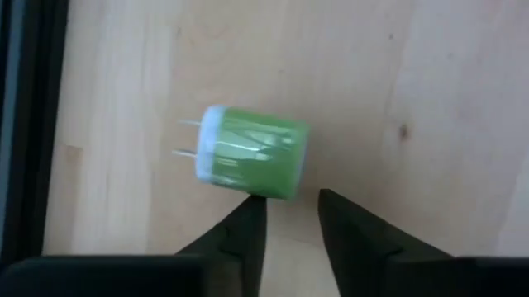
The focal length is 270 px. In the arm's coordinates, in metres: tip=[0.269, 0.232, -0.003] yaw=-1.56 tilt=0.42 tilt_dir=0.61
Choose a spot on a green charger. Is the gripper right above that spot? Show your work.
Green charger: at (249, 156)
Where the gripper would land: (291, 197)
Gap right in the image ≈ -0.007 m
Gap up in the image ≈ 0.017 m
Image right, in the arm's axes = (cos(yaw), sin(yaw)) = (cos(-1.56), sin(-1.56)) = (0.011, -1.000)
Image up, in the arm's axes = (-sin(yaw), cos(yaw)) = (1.000, 0.011)
Move = gap right × image right + gap up × image up = -0.007 × (0.011, -1.000) + 0.017 × (1.000, 0.011) = (0.017, 0.007) m
Goal = tip + move = (0.269, 0.232) + (0.017, 0.007) = (0.286, 0.239) m
Distance to move = √(0.017² + 0.007²) = 0.018 m
Lined up (within 0.02 m)? 0.018 < 0.02, so yes
